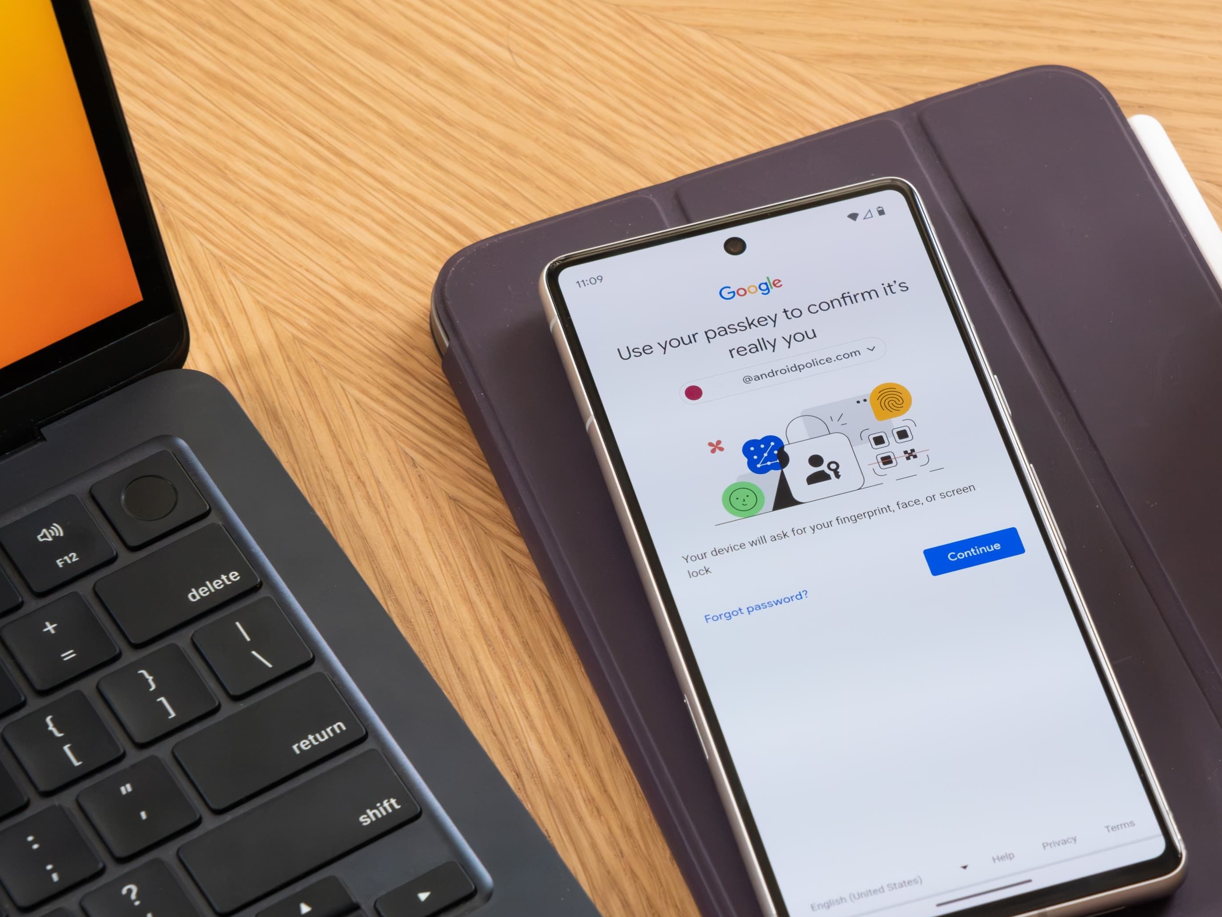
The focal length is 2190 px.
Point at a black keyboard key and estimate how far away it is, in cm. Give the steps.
Pixel: (299, 831)
Edge pixels: (195, 879), (400, 782)
Size in the image = sqrt((400 - 195)^2 + (879 - 782)^2) = 227 px
True size ≈ 3.9 cm
Distance = focal length * true size / size in the image = 2190 * 3.9 / 227 = 37.6 cm
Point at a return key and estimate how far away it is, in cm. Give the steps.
Pixel: (269, 741)
Edge pixels: (191, 778), (347, 706)
Size in the image = sqrt((347 - 191)^2 + (778 - 706)^2) = 172 px
True size ≈ 3.0 cm
Distance = focal length * true size / size in the image = 2190 * 3.0 / 172 = 38.2 cm
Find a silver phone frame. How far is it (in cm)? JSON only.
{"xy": [686, 679], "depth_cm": 39.6}
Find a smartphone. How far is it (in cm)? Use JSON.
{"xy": [860, 582], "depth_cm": 40.6}
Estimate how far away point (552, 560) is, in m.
0.41
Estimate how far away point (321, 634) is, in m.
0.39
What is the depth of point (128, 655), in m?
0.38
